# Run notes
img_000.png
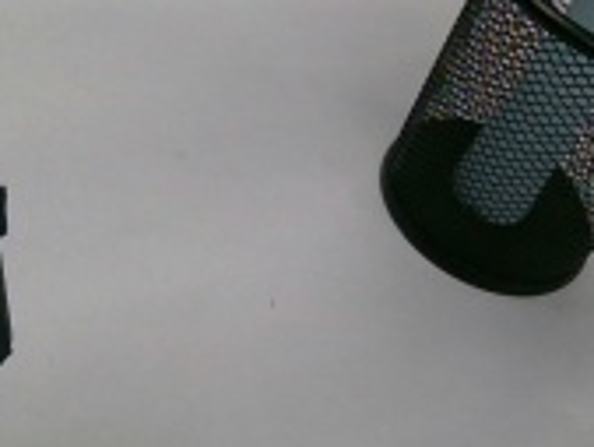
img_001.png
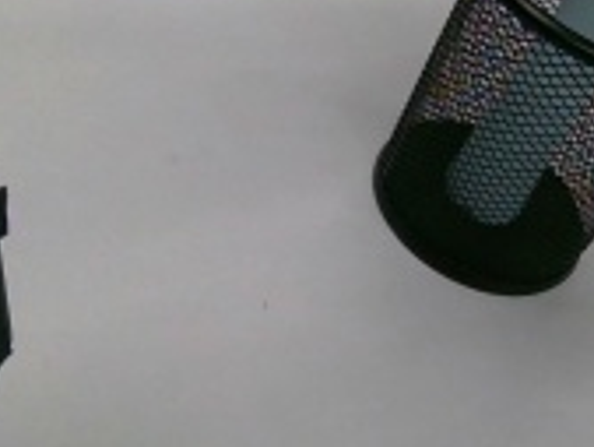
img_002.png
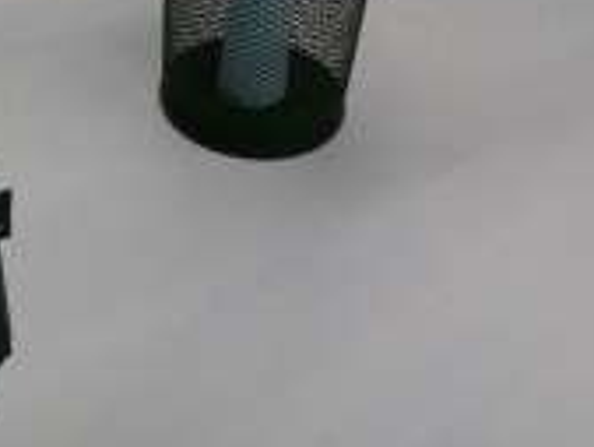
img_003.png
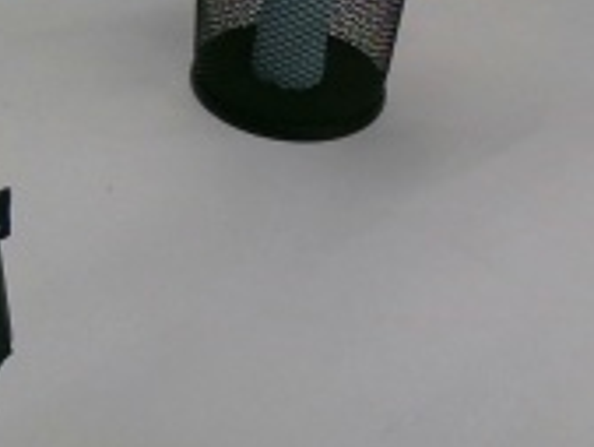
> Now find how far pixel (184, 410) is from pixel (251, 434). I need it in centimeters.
1.9 centimeters
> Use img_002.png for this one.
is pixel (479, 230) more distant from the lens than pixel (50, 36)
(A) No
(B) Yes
(A) No
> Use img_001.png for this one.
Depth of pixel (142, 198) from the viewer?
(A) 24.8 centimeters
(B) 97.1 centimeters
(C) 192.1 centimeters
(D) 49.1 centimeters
(A) 24.8 centimeters
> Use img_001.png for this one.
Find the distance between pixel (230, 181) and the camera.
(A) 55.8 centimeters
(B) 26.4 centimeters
(B) 26.4 centimeters
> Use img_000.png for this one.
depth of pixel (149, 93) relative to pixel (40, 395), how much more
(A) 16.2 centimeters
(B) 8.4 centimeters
(B) 8.4 centimeters
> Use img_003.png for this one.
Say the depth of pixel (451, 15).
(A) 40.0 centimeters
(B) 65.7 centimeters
(A) 40.0 centimeters
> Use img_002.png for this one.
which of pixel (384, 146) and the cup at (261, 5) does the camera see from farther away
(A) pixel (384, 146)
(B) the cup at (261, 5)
(A) pixel (384, 146)
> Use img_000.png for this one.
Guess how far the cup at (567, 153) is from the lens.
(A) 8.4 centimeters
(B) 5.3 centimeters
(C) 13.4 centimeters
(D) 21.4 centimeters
(D) 21.4 centimeters
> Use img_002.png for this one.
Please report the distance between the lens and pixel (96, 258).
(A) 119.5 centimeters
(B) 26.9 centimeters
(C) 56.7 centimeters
(B) 26.9 centimeters
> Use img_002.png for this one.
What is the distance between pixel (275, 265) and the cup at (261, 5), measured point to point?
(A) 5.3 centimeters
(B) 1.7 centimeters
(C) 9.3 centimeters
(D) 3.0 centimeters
(C) 9.3 centimeters
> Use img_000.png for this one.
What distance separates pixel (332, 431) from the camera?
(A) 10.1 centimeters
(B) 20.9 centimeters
(B) 20.9 centimeters
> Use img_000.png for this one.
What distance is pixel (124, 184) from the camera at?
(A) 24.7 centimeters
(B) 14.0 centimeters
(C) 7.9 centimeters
(A) 24.7 centimeters
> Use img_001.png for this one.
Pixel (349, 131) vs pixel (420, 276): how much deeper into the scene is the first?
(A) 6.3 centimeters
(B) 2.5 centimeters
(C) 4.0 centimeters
(C) 4.0 centimeters
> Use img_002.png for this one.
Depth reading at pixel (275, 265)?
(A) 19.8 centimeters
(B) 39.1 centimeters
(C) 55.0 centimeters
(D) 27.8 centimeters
(D) 27.8 centimeters
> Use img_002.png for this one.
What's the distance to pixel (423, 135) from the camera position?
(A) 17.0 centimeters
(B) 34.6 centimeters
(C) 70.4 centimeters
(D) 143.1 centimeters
(B) 34.6 centimeters
